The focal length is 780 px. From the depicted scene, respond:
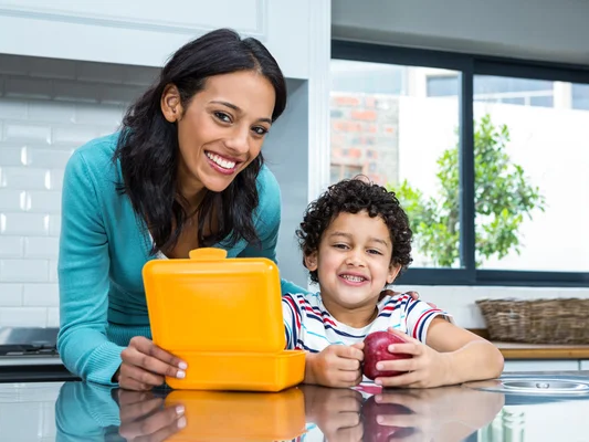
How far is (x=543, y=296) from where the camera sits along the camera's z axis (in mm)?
3335

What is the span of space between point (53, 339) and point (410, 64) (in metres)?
1.82

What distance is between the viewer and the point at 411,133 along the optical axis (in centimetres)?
348

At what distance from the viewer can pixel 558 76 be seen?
11.9 ft

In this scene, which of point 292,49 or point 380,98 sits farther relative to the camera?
point 380,98

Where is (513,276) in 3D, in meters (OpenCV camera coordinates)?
(0.97, 0.25, 3.49)

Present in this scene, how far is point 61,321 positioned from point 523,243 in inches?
103

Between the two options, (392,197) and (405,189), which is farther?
(405,189)

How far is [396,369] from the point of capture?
42.6 inches

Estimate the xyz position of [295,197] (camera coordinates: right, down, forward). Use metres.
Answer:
(0.00, -0.08, 2.54)

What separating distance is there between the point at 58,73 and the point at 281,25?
79 centimetres

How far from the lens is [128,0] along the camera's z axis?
238 cm

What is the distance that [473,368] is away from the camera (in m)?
1.17

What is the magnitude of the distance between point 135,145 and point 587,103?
282 cm

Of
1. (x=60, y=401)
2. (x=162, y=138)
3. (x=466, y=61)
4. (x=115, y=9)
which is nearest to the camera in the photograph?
(x=60, y=401)

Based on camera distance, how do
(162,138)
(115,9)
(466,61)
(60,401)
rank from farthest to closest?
(466,61) > (115,9) > (162,138) > (60,401)

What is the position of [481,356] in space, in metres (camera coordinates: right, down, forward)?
(0.29, 0.21, 1.20)

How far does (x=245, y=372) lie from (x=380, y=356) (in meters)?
0.22

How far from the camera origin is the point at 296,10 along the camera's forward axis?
2.54 m

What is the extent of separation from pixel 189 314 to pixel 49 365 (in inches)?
51.4

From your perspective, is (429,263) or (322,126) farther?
(429,263)

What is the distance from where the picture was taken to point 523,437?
0.67 metres

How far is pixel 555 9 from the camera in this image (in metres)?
3.42
